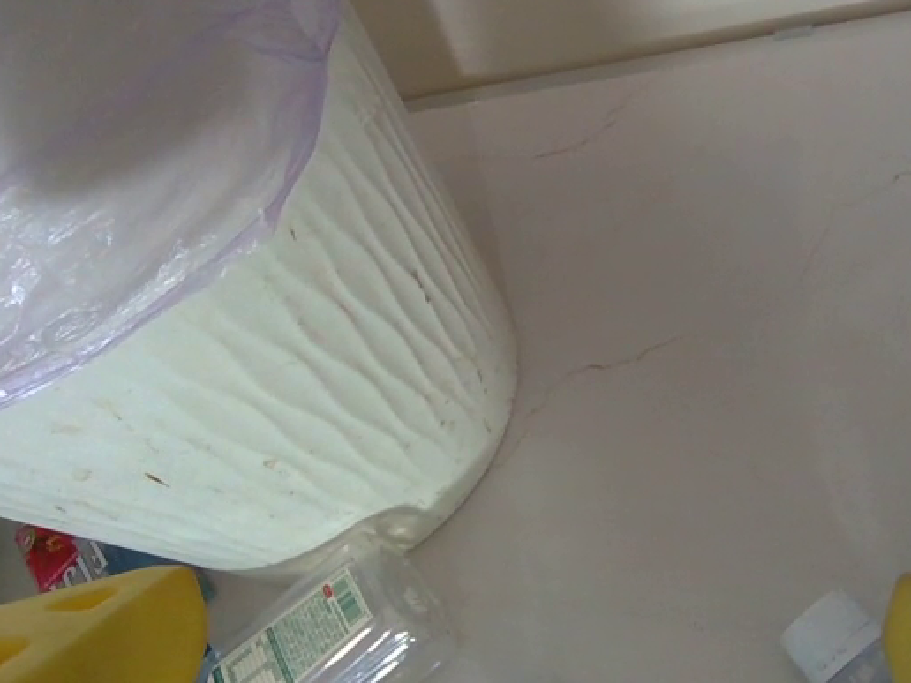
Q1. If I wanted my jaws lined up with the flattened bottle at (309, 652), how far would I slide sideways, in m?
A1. Left: 0.092 m.

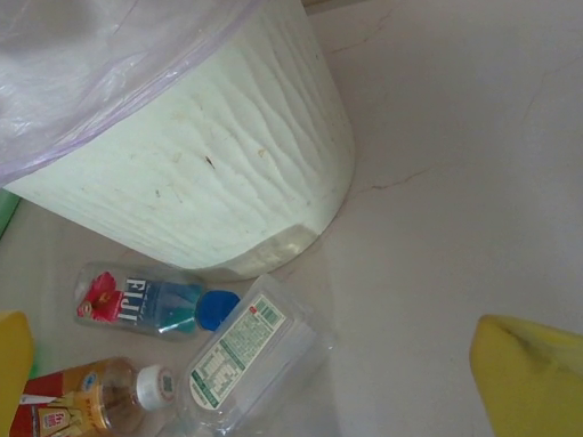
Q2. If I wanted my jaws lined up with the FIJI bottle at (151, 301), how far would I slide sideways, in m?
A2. Left: 0.076 m.

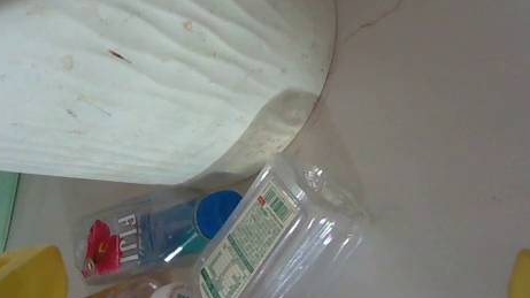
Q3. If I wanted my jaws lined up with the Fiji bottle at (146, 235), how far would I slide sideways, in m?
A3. Left: 0.095 m.

